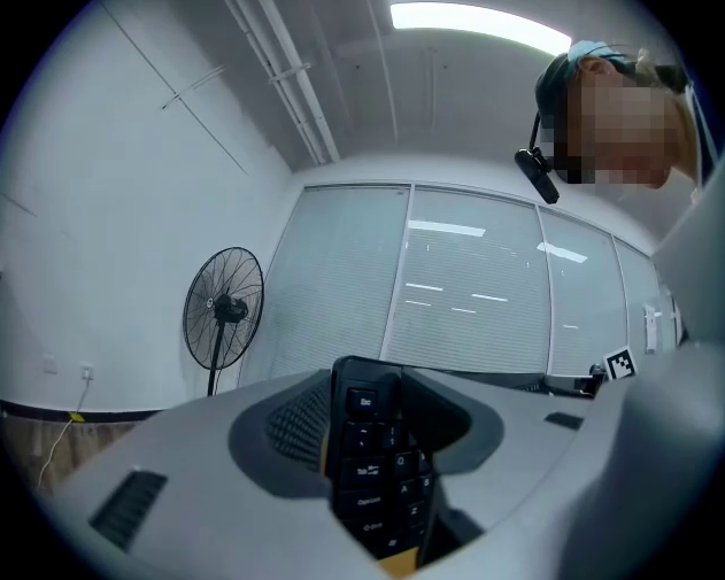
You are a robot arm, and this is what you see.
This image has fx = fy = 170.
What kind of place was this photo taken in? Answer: An indoor room, like an office
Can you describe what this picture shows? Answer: A fisheye view from a gripper shows part of a black keyboard between its dark jaws, with a black fan, glass panels with blinds and a person wearing a head-mounted device in the room behind.
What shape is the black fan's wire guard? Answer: Round
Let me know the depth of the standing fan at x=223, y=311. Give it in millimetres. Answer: about 906 mm
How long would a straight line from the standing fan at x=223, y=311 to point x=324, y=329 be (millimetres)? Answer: about 656 mm
